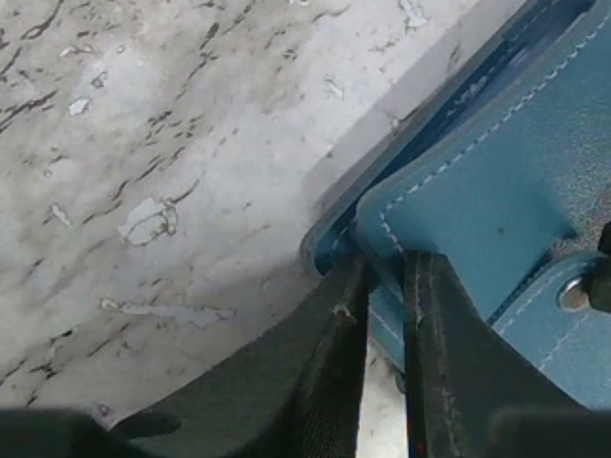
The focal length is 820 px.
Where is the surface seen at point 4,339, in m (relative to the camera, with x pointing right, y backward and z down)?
(-0.042, -0.125, 0.015)

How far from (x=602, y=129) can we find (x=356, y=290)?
0.212ft

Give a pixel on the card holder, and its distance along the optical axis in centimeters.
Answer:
[524,148], 14.5 centimeters

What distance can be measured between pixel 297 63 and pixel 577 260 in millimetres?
70

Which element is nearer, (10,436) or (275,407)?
(10,436)

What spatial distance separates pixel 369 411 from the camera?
17.2cm

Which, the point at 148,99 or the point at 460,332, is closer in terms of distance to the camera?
the point at 460,332

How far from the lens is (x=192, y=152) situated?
0.427ft

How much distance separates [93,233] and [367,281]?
4.6 cm

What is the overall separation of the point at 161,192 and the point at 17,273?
2.3cm

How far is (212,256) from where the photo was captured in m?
0.139

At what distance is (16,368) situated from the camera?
0.418 feet

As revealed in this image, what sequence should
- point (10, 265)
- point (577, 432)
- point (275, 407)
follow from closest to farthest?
point (577, 432) < point (275, 407) < point (10, 265)

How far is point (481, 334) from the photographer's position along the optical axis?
101 millimetres

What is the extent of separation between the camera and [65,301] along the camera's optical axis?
0.128 m

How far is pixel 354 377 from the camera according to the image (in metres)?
0.123

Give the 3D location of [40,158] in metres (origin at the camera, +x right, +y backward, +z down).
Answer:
(-0.036, -0.118, -0.010)

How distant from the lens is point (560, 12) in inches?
6.17
